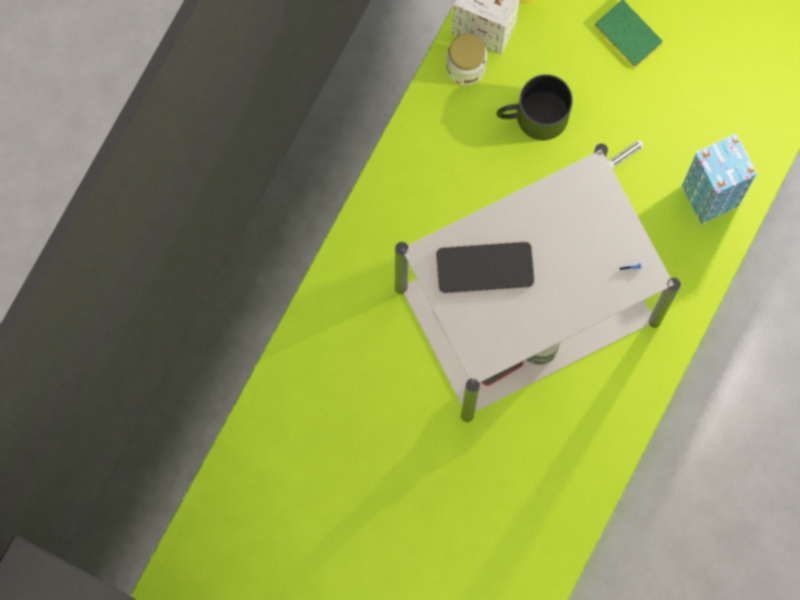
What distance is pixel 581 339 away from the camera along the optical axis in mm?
4347

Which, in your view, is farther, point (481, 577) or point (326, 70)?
point (326, 70)

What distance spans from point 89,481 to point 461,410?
982 mm

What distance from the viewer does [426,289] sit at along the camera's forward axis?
406.5cm

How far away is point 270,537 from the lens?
4.289 m

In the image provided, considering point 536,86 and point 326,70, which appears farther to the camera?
point 326,70

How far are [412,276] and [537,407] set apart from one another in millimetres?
293

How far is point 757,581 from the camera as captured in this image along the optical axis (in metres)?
5.098

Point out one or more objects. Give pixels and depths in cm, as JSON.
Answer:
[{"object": "jar", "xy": [466, 59], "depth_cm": 434.4}, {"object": "phone", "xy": [485, 267], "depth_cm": 406.4}]

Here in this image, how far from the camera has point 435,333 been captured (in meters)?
4.349

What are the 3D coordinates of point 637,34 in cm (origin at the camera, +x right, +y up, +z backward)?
(38.9, 43.4, -442.7)

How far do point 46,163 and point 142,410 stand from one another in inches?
20.72

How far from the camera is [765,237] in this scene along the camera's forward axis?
17.153 feet

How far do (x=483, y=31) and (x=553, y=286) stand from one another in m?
0.519

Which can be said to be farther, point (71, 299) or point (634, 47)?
point (634, 47)

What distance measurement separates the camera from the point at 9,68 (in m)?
5.289

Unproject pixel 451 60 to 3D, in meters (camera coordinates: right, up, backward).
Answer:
(0.083, 0.385, -4.350)

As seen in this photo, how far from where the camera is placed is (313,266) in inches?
172.26
